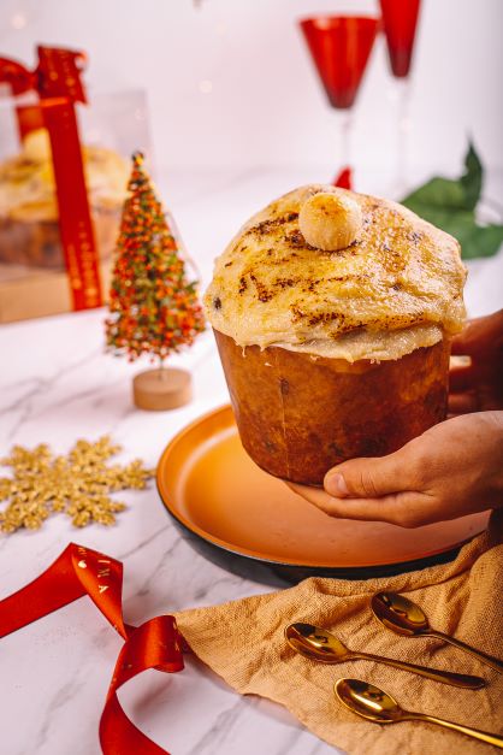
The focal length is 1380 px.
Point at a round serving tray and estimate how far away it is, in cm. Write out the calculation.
Location: (282, 517)
Edge pixels: (157, 476), (448, 560)
Size in the image = sqrt((448 - 157)**2 + (560 - 476)**2) = 303 px
Real size ~ 20.7 cm
Depth = focal length * real size / size in the image = 1380 * 20.7 / 303 = 94.3 cm
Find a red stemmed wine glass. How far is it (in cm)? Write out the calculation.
Location: (341, 62)
Edge pixels: (338, 16), (345, 165)
Size in the image = sqrt((345 - 338)**2 + (165 - 16)**2) = 149 px
Real size ~ 15.9 cm
Depth = focal length * real size / size in the image = 1380 * 15.9 / 149 = 147.3 cm
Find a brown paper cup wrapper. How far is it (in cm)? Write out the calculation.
Location: (330, 406)
Edge pixels: (234, 411), (445, 399)
Size in the image = sqrt((445 - 234)**2 + (411 - 399)**2) = 211 px
Real size ~ 13.7 cm
Depth = focal length * real size / size in the image = 1380 * 13.7 / 211 = 89.6 cm
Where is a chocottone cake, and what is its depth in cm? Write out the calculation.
Location: (337, 278)
Edge pixels: (214, 276), (462, 281)
Size in the image = sqrt((462 - 214)**2 + (281 - 276)**2) = 248 px
Real size ~ 15.7 cm
Depth = focal length * real size / size in the image = 1380 * 15.7 / 248 = 87.4 cm
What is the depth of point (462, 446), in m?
0.83
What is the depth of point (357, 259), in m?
0.87
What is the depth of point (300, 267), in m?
0.88
